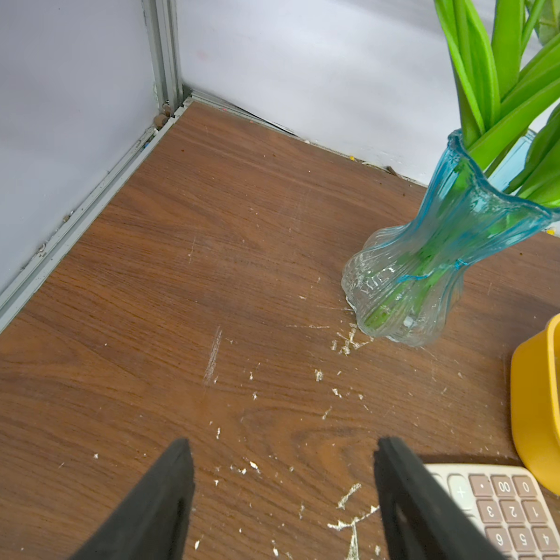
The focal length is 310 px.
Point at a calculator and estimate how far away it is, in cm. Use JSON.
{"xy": [497, 494], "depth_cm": 26.5}
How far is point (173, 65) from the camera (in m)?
0.46
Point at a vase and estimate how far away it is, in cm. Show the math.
Pixel: (403, 276)
Endpoints: (356, 316), (524, 161)
Size in pixels = sqrt((524 - 356)^2 + (316 - 161)^2) = 229 px
True size: about 18.4 cm
Depth = focal length * true size / size in pixels = 310 * 18.4 / 229 = 24.9 cm
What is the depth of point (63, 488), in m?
0.23
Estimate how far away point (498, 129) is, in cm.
17.7
